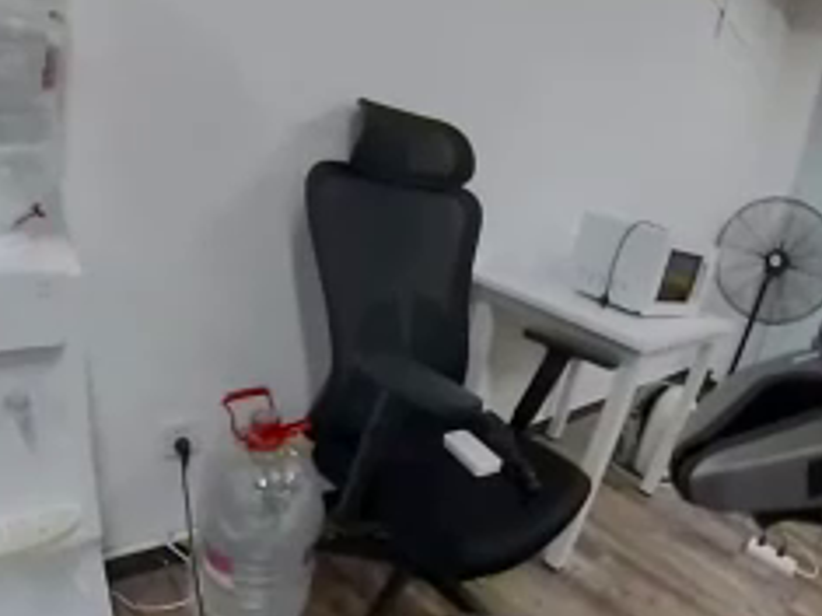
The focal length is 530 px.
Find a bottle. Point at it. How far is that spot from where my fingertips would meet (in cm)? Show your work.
Where the fingertips would meet: at (458, 610), depth ≈ 11.0 cm
Bottle: at (264, 495), depth ≈ 97.7 cm
Forward = object depth - fingertip depth = 97.7 - 11.0 = 86.7 cm
Right of the fingertips ≈ -31.2 cm
Down from the fingertips ≈ 19.1 cm
Straight-line distance = sqrt(forward^2 + right^2 + down^2) = sqrt(86.7^2 + (-31.2)^2 + 19.1^2) = 94.1 cm
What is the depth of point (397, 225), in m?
1.173
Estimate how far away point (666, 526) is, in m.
1.842
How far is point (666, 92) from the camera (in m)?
2.024
